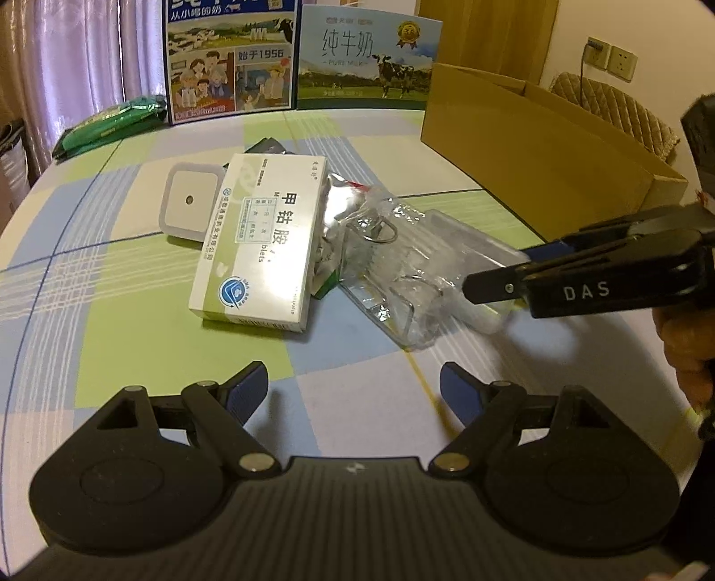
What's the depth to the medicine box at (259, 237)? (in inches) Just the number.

8.0

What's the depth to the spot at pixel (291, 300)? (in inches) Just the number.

7.5

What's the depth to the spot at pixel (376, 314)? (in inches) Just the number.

8.7

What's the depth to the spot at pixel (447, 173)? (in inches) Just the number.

15.9

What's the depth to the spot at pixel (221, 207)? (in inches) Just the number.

8.2

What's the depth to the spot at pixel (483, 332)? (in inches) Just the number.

8.6

